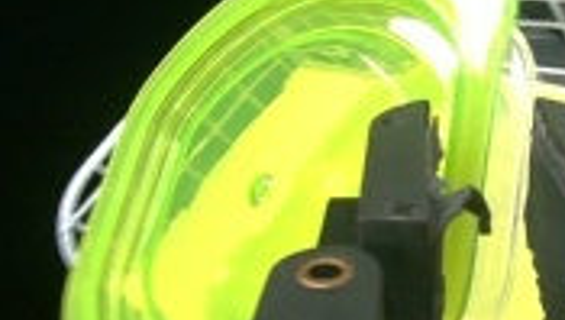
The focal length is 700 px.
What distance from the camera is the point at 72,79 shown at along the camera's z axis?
3.825 ft

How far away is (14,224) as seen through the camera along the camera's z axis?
1171mm

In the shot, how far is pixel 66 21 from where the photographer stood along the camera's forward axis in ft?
3.744

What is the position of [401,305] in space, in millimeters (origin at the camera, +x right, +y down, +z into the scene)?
(14, 16, 79)

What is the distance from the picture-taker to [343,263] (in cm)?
7.6

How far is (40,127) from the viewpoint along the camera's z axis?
3.803 feet

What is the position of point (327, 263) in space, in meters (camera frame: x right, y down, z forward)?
(0.005, 0.011, 0.077)

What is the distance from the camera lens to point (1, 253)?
1.170 m

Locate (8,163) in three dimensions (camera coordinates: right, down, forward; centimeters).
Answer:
(-39.9, 0.2, 114.6)

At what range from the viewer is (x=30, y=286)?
3.946 feet

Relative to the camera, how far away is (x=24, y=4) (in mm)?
1107

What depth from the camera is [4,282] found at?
1184 millimetres
